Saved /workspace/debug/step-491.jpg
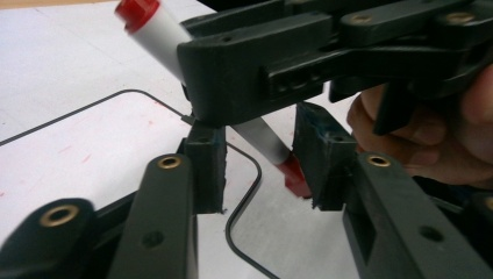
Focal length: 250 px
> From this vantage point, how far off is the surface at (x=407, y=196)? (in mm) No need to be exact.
61 mm
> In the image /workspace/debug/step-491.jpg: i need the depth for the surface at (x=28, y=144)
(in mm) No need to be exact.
178 mm
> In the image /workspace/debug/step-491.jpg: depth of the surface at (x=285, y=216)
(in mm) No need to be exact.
202 mm
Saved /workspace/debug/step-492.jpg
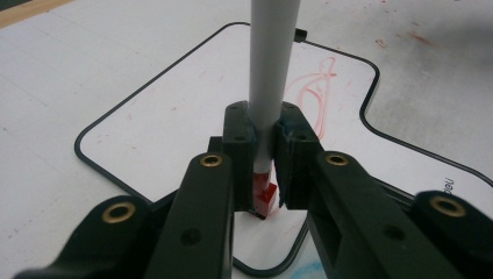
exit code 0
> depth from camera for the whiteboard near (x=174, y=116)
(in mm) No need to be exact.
184 mm
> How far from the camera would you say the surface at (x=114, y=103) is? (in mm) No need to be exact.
197 mm
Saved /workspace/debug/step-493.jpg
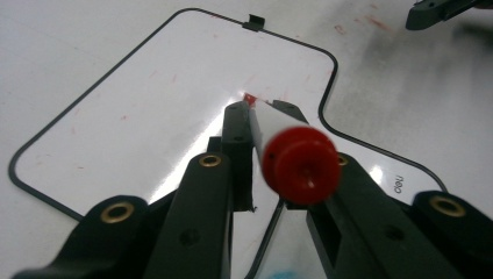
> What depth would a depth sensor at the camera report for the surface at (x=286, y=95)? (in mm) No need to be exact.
193 mm
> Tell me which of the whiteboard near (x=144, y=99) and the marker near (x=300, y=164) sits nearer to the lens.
The marker
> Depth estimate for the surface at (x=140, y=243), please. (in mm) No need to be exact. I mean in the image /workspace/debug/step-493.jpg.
57 mm
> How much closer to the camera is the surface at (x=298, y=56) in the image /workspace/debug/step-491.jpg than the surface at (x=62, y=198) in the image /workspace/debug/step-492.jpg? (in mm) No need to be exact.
73 mm
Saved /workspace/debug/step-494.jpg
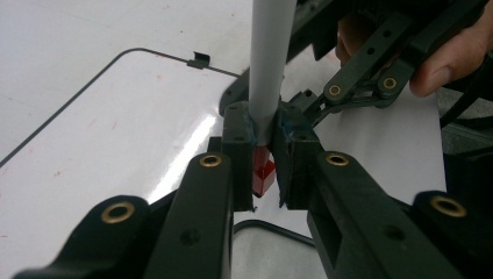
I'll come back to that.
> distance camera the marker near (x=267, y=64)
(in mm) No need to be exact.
77 mm
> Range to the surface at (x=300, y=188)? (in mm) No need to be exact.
81 mm
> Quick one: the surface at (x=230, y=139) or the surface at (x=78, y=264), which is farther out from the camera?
The surface at (x=230, y=139)
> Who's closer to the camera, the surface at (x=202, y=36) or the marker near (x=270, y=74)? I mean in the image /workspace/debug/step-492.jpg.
The marker near (x=270, y=74)
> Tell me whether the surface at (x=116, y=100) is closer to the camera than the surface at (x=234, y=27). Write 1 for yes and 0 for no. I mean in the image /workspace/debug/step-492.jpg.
1
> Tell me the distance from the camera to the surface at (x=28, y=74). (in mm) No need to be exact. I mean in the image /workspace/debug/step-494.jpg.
221 mm
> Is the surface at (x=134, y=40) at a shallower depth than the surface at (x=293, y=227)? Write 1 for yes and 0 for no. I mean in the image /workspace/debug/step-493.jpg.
0
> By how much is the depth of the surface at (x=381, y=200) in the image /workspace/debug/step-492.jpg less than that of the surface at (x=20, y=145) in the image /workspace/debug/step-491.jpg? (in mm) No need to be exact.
116 mm
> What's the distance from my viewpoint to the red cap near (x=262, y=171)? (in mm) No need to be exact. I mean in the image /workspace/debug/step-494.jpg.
110 mm
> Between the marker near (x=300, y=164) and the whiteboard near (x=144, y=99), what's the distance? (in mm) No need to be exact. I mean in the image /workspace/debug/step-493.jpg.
157 mm
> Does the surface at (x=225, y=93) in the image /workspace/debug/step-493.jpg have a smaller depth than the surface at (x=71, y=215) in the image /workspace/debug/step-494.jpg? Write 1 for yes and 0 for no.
0
